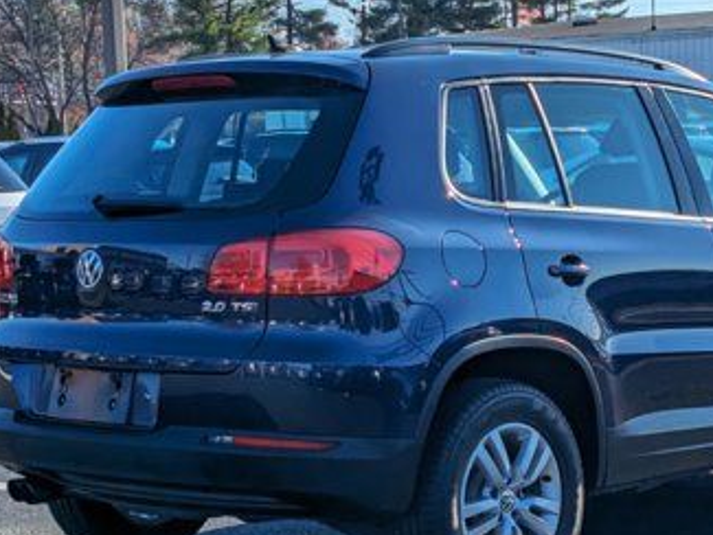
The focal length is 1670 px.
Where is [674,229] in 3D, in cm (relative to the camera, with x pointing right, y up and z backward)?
(111, 13, -581)

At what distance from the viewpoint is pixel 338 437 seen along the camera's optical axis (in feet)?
16.0

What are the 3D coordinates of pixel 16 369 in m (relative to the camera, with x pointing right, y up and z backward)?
(-1.11, -0.33, -5.52)

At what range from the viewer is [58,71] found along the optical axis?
68993mm

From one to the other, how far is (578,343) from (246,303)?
112cm

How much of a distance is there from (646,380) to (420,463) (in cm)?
101

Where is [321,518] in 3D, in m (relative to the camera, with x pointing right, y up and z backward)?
(-0.10, -0.75, -5.03)

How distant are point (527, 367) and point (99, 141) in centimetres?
167

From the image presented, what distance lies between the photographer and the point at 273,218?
16.4 feet

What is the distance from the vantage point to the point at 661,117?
6.06 m

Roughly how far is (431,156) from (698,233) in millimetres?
1214

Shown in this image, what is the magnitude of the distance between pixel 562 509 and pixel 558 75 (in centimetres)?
150

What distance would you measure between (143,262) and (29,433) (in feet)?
2.30

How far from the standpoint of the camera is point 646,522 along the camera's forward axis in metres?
6.73

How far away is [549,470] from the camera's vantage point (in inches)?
212

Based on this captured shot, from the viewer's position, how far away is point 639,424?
221 inches

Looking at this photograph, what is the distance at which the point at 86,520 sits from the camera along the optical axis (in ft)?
20.4

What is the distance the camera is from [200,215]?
5.18 meters
